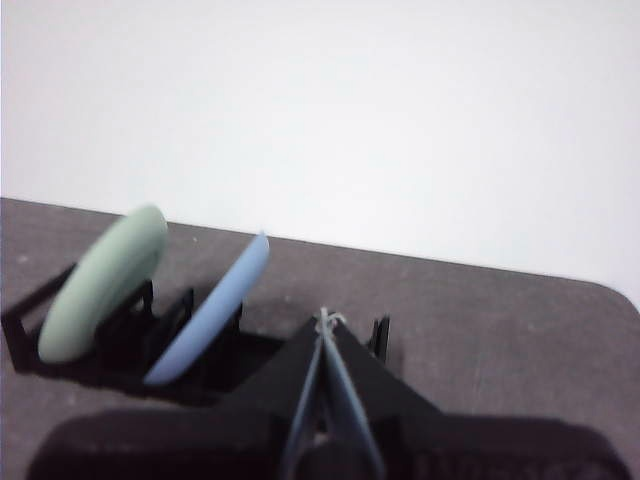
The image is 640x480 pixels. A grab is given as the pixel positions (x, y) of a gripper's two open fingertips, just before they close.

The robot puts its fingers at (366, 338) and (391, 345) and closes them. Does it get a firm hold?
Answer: Yes

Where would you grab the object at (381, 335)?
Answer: [[360, 347], [393, 353]]

